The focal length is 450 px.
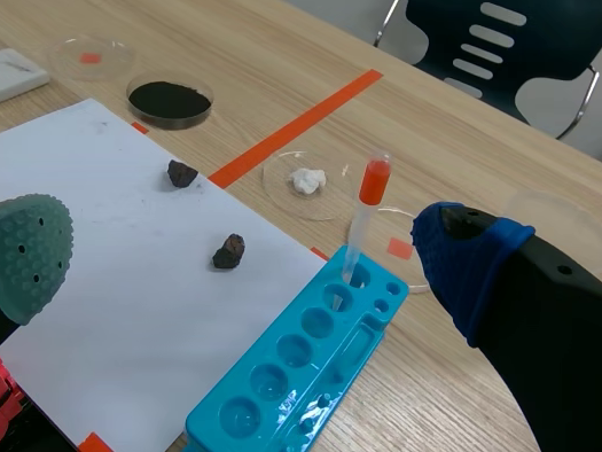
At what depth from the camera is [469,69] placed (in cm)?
121.7

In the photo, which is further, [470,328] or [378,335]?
[378,335]

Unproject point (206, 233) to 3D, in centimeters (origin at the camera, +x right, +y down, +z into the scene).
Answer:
(-7.7, 0.6, 36.3)

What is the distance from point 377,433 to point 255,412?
0.12 m

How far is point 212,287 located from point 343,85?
0.34 m

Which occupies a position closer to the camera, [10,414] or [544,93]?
[10,414]

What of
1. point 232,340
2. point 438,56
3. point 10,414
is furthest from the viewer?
point 438,56

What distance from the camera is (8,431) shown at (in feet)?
0.80

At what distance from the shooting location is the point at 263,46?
0.58 meters

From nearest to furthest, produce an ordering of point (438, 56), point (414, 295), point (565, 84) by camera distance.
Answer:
point (414, 295) < point (438, 56) < point (565, 84)

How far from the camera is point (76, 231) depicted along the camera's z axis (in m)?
0.34

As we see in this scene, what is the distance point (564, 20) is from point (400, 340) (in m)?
1.02

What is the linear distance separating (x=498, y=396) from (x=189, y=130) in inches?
13.86

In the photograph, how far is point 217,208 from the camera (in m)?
0.38

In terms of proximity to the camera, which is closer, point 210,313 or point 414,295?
point 210,313

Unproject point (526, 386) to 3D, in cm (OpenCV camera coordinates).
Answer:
(4.3, 3.0, 8.7)

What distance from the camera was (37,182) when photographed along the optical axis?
35.7 cm

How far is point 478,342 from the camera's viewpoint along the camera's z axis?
0.340 feet

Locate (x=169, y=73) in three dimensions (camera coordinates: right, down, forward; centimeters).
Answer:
(-15.0, -17.3, 49.7)

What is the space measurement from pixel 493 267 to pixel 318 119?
42.9 centimetres

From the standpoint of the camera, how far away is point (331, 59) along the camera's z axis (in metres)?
0.60

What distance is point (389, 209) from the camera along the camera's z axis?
0.43 metres

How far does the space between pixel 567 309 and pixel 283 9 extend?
0.69 m
